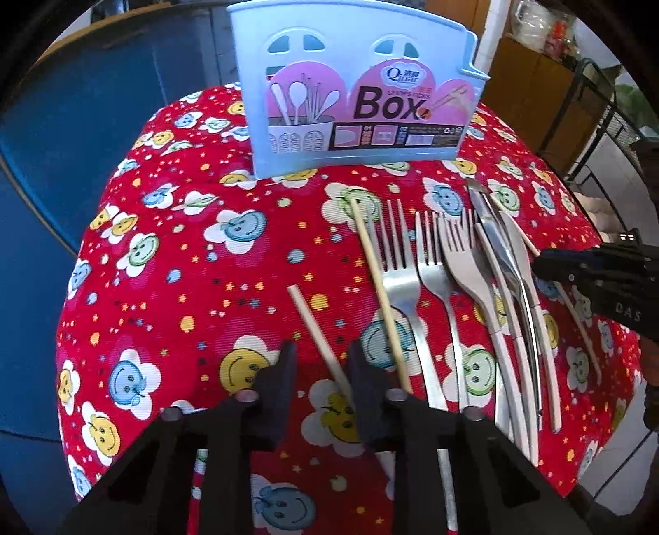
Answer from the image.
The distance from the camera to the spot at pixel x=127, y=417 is 9.4 centimeters.
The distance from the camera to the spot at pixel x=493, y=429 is 5.5 centimeters.
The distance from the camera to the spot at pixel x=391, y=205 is 15.7 centimeters.
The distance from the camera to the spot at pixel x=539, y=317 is 12.6 centimeters.
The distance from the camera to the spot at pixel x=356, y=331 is 12.7 centimeters.
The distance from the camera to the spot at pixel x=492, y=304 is 13.2 centimeters.
